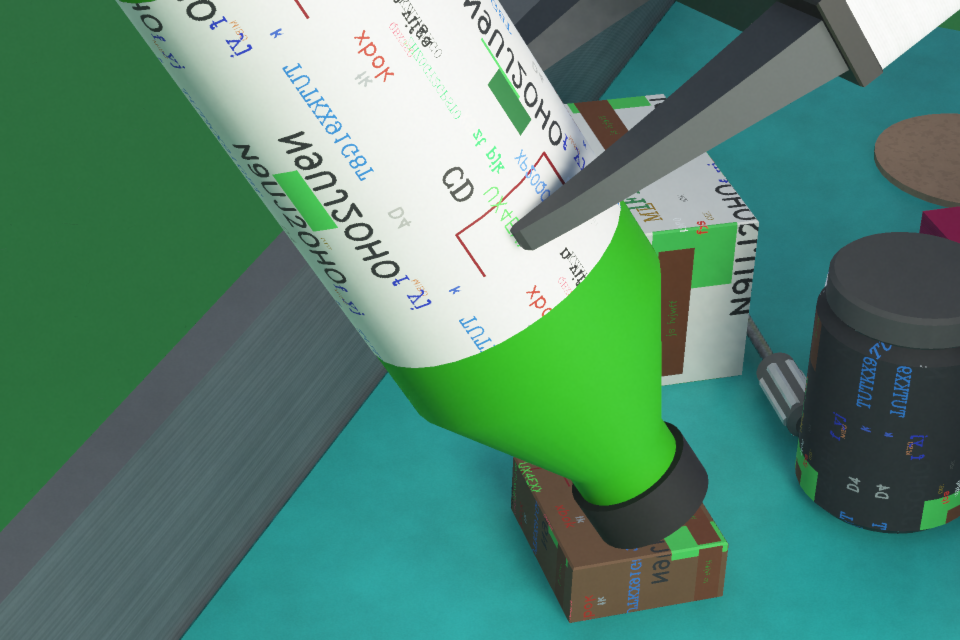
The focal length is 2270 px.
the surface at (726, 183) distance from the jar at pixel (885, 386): 16.2 centimeters.
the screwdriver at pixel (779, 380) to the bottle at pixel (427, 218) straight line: 58.4 centimeters.
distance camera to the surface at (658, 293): 50.3 centimeters.
